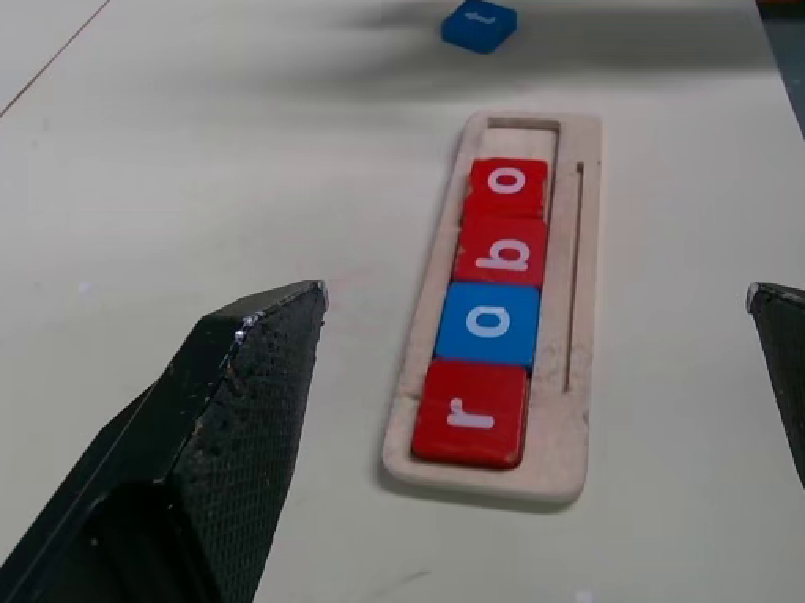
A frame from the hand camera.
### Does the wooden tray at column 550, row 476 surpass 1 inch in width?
Yes

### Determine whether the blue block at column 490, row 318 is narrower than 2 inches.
Yes

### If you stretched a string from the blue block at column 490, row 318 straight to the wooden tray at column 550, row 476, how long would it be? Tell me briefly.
roughly 2.1 inches

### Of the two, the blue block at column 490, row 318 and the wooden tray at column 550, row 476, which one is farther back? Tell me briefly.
The more distant is the blue block.

